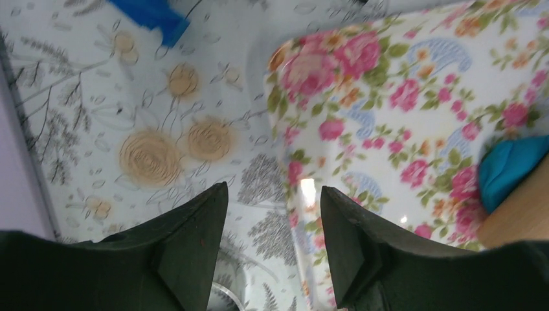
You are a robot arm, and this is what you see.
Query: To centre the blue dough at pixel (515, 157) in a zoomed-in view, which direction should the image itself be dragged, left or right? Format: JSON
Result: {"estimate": "left"}
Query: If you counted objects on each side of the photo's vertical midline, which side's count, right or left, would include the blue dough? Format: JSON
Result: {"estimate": "right"}
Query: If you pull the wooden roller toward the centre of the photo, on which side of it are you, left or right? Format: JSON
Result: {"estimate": "left"}
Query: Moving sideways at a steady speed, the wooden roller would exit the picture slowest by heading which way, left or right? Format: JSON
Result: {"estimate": "left"}
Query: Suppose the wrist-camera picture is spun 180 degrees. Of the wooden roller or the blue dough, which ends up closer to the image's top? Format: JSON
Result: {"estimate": "the wooden roller"}
